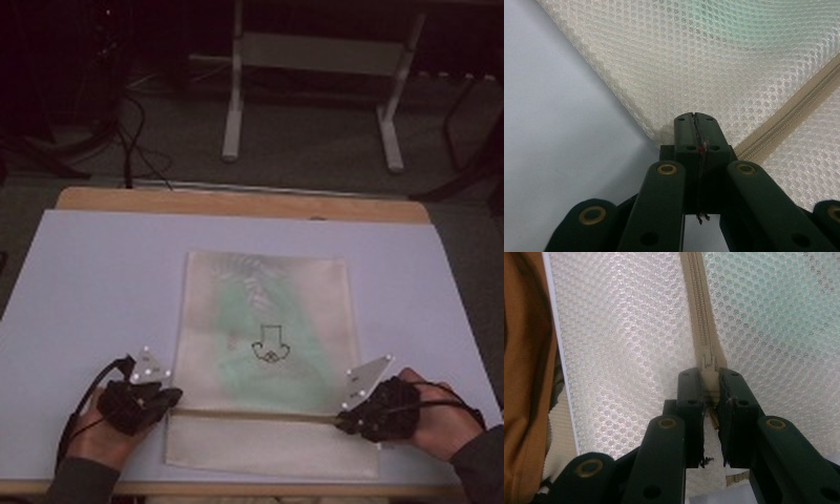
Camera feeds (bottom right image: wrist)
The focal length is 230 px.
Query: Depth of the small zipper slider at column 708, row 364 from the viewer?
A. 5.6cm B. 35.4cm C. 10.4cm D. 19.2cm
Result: C. 10.4cm
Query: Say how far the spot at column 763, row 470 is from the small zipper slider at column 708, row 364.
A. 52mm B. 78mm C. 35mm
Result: A. 52mm
